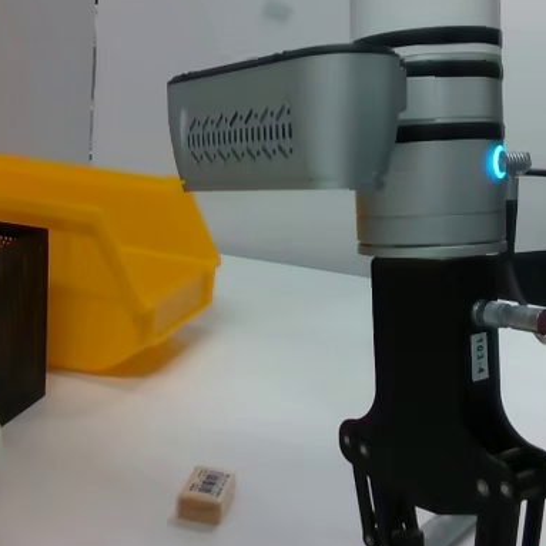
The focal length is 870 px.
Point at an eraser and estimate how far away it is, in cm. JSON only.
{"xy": [207, 492], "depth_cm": 42.7}
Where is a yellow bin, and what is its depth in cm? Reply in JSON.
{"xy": [110, 255], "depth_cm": 55.0}
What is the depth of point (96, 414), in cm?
53.3
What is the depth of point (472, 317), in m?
0.294
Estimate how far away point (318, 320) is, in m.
0.740
